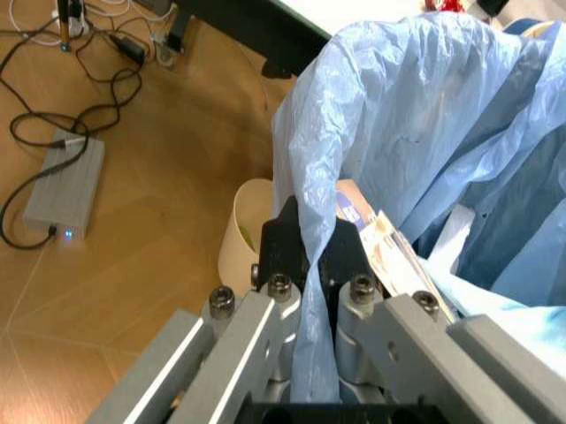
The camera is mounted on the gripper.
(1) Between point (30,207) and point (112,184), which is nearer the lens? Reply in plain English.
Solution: Of point (112,184) and point (30,207), the lower depth value goes to point (30,207).
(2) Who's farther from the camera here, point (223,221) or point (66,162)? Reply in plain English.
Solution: Of point (223,221) and point (66,162), the more remote from the camera is point (223,221).
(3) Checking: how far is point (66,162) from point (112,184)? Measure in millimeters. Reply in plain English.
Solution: The 3D distance between point (66,162) and point (112,184) comes to 127 mm.
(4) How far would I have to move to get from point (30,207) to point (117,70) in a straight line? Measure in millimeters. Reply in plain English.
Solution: Point (30,207) and point (117,70) are 557 mm apart.
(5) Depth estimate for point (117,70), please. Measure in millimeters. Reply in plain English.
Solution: Looking through the camera, point (117,70) is about 1115 mm away.
